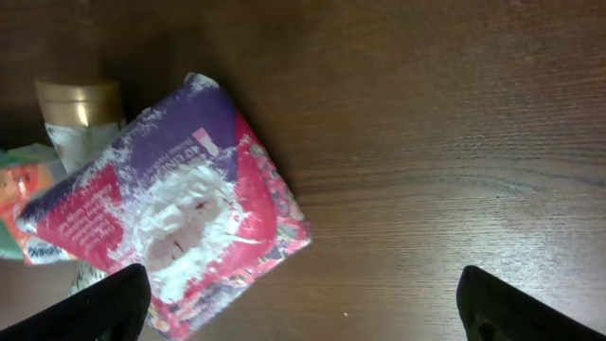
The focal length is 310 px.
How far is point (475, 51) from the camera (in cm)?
18.4
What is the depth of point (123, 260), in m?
0.184
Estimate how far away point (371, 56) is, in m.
0.195
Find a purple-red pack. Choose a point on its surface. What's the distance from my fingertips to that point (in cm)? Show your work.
Where the fingertips would meet: pixel (299, 282), depth ≈ 9.5 cm
Purple-red pack: pixel (180, 205), depth ≈ 17.8 cm
Forward = object depth − fingertip depth = 17.8 − 9.5 = 8.3 cm
Right of the fingertips ≈ -6.9 cm
Down from the fingertips ≈ -1.4 cm
Total distance = √(forward² + right² + down²) = √(8.3² + (-6.9)² + (-1.4)²) = 10.9 cm
